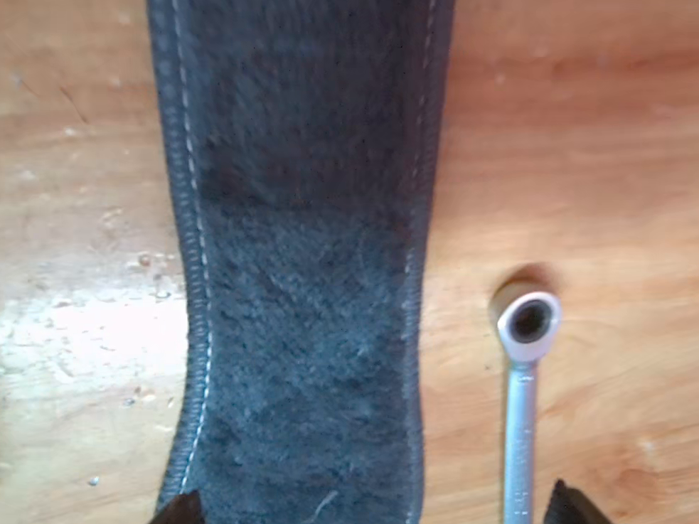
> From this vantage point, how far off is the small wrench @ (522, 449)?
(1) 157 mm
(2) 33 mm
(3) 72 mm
1
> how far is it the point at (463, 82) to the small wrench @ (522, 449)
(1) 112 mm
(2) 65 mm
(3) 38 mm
1
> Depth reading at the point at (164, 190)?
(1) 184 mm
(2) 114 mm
2
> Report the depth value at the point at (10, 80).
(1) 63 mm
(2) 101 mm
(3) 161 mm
2
